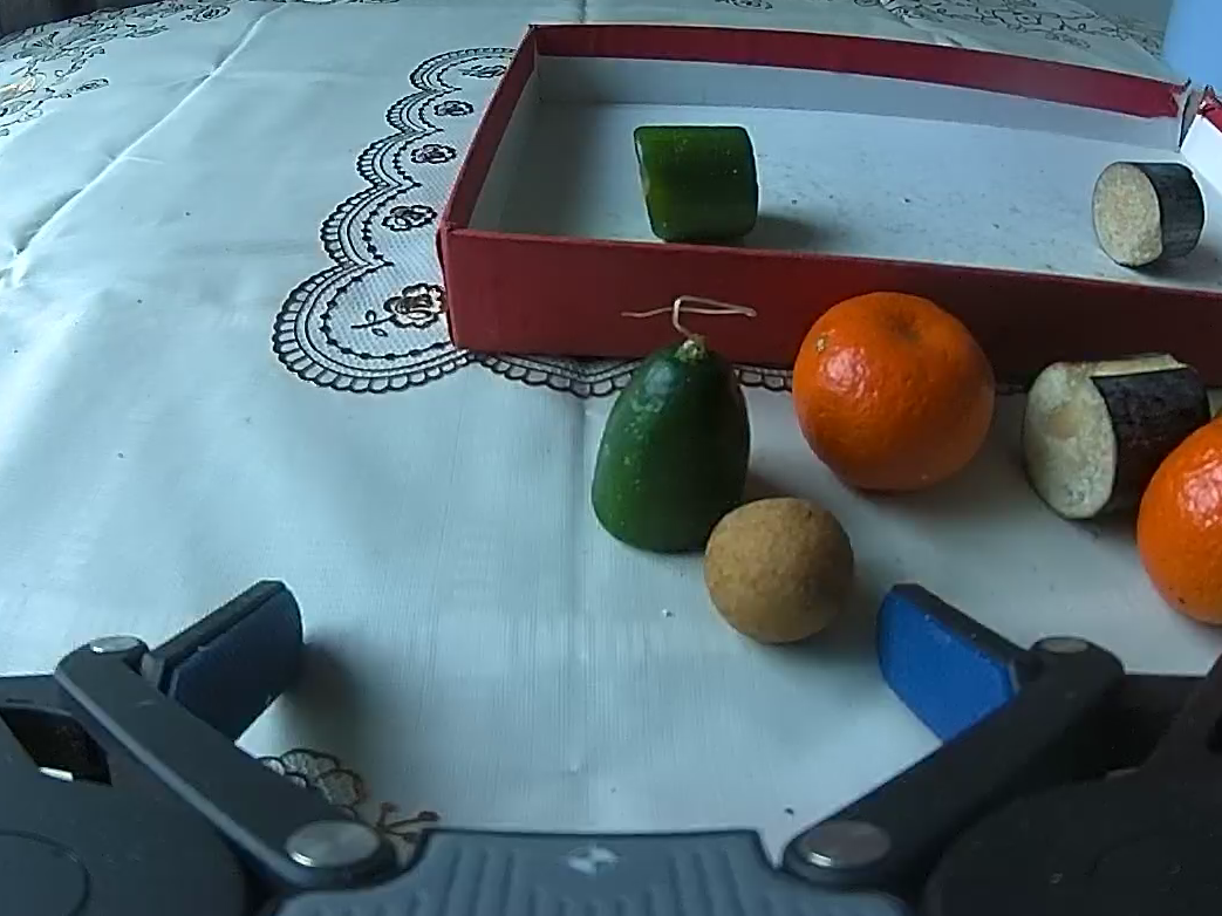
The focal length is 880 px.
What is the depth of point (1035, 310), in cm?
19.3
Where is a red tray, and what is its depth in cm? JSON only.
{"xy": [908, 300], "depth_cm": 18.2}
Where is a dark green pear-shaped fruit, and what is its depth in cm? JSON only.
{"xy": [671, 449], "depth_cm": 15.9}
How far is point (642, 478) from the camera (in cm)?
16.2
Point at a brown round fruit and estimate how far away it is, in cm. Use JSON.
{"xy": [777, 572], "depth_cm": 14.3}
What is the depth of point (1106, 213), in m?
0.265
